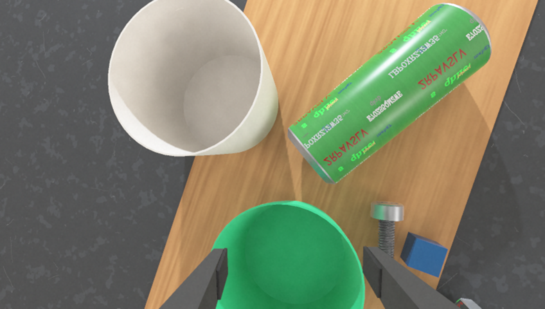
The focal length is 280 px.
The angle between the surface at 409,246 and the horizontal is 90 deg.
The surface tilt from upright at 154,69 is 4 deg.
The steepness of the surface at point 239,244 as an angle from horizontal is 83 deg.
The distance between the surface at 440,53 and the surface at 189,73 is 7.4in.
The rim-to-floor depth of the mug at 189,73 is 3.2in.
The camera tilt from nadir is 11 deg.
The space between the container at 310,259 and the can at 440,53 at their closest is 0.7in.
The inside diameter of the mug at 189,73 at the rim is 3.8in.
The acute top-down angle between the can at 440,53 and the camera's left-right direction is 39 deg.
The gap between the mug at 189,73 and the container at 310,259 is 1.6in.
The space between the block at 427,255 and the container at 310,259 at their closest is 1.5in.
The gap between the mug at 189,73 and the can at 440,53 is 0.6in.
